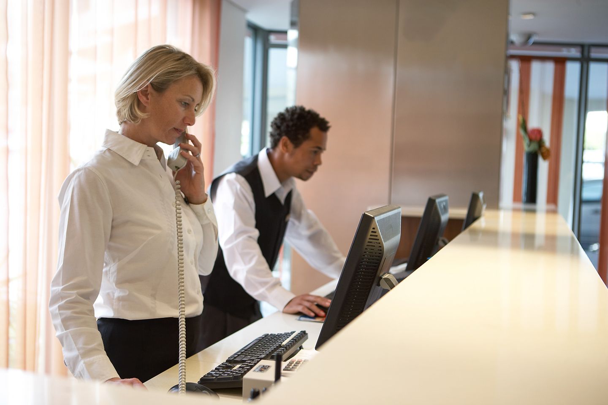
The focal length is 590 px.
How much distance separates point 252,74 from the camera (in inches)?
241

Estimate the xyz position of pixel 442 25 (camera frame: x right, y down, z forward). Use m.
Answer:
(1.06, -1.36, 4.54)

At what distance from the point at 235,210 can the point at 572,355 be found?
1725 mm

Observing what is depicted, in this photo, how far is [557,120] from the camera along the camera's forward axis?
6520mm

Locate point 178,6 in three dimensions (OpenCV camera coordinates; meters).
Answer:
(-0.91, -1.42, 4.29)

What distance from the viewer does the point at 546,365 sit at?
73cm

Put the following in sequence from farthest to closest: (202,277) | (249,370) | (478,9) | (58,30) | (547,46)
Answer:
(547,46), (478,9), (58,30), (202,277), (249,370)

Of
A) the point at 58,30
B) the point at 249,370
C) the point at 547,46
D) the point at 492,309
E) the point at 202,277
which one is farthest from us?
the point at 547,46

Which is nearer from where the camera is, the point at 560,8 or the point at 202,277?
the point at 202,277

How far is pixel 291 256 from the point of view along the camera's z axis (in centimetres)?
485

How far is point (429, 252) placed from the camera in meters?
2.25

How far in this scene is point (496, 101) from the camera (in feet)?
14.8

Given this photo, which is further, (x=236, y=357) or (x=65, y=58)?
(x=65, y=58)

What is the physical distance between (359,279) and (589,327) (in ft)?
1.60

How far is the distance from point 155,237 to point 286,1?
3960mm

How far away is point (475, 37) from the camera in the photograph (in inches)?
176

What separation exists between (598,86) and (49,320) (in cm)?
602

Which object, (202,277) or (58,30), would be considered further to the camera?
(58,30)

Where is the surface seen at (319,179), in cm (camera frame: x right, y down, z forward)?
(12, -19, 476)

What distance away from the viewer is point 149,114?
1.61m

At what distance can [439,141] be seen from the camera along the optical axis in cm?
461

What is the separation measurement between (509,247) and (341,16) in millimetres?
3269

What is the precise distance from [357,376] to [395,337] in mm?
180
